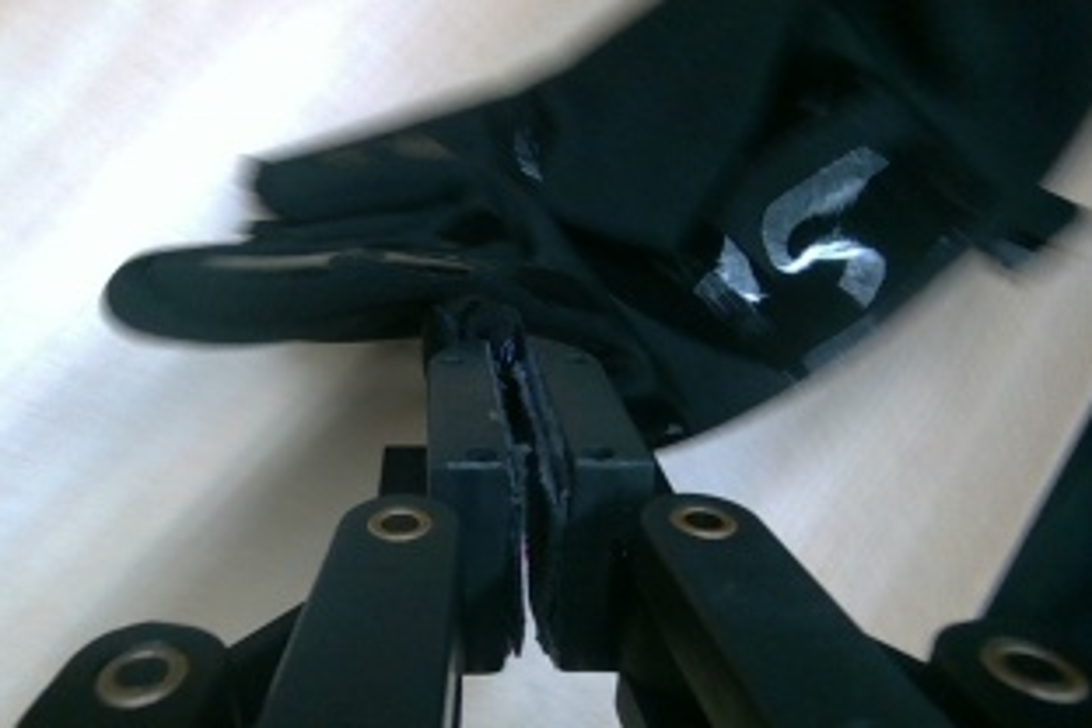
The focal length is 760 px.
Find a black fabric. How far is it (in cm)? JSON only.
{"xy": [771, 131], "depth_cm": 15.1}
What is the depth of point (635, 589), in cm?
8.1
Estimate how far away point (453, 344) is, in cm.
11.9
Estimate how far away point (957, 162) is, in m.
0.141
